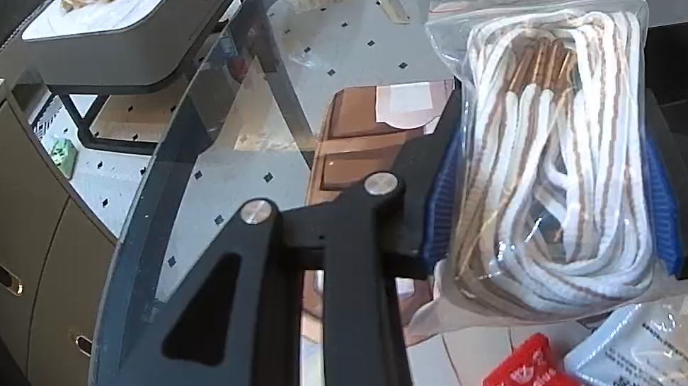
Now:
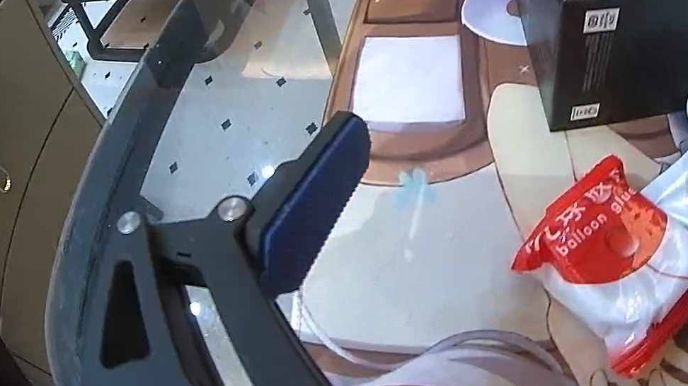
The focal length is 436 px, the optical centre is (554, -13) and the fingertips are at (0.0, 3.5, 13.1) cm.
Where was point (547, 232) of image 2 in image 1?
out of view
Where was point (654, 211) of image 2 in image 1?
[572, 385]
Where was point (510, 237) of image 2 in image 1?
out of view
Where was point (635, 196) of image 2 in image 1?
[555, 375]
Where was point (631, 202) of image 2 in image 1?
[551, 380]
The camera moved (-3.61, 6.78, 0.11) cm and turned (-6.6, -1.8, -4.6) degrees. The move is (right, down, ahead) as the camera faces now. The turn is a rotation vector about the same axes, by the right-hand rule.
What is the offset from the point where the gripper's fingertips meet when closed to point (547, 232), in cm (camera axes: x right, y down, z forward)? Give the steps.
Match in image 1: out of view, so can't triangulate
Estimated depth ≈ 12.7 cm
Right of the camera ≈ -0.2 cm
Down from the camera ≈ 8.1 cm
From the fingertips = (right, down, depth) − fingertips = (-0.2, 8.1, 12.7) − (0.0, 3.5, 13.1) = (-0.2, 4.6, -0.4) cm
Between the fingers? no
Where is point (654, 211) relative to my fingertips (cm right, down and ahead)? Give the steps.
Match in image 1: (572, 385)
Lens distortion: too large to triangulate
Estimated depth ≈ 13.6 cm
Right of the camera ≈ 3.5 cm
Down from the camera ≈ 7.9 cm
From the fingertips = (right, down, depth) − fingertips = (3.5, 7.9, 13.6) − (0.0, 3.5, 13.1) = (3.5, 4.4, 0.5) cm
Between the fingers? no
